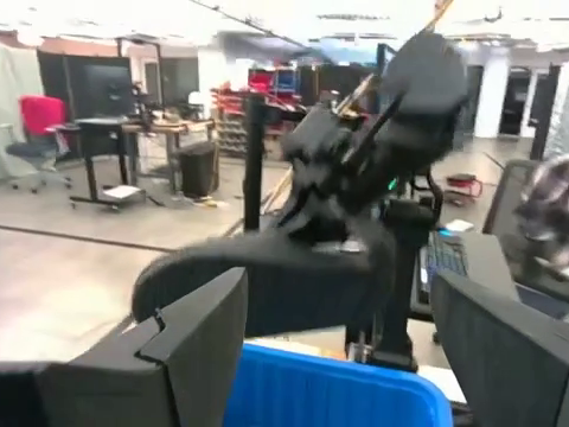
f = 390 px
1. For the spot at pixel (x=34, y=267) and the spot at pixel (x=122, y=99), which is farther from the camera? Reply in plain English.
The spot at pixel (x=122, y=99), by depth.
2. What distance separates the spot at pixel (x=498, y=331) from the camera? Reply in plain English.
Roughly 0.07 meters.
3. Does the spot at pixel (x=14, y=242) lie farther from the camera than the spot at pixel (x=236, y=166)?
Nope.
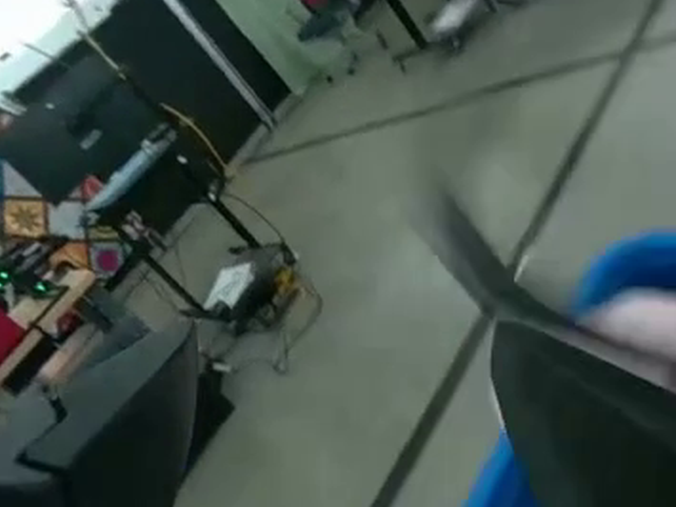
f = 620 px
4. For the spot at pixel (x=345, y=448) and the spot at pixel (x=210, y=374), which is farther from the camera? Reply in plain English.
The spot at pixel (x=210, y=374), by depth.
5. What distance separates the spot at pixel (x=675, y=159) from the camera? Reply in plain English.
Roughly 2.11 meters.
6. Does the spot at pixel (x=404, y=267) lie farther from the camera than the spot at pixel (x=292, y=294)?
Nope.
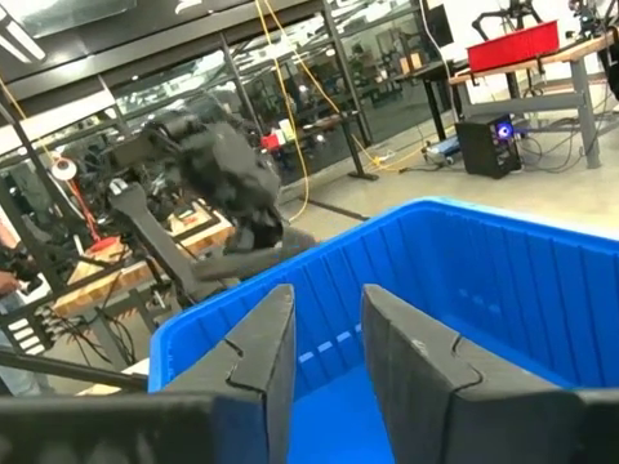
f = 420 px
7. For the spot at pixel (x=463, y=99) and the spot at pixel (x=219, y=47), which is farther from the camera? Reply in plain English.
The spot at pixel (x=219, y=47), by depth.
8. What distance separates the spot at pixel (x=582, y=154) from the camera? Reply in plain English.
Roughly 3.23 meters.
9. Does the spot at pixel (x=378, y=155) lie farther from the camera than the spot at pixel (x=107, y=355)?
Yep.
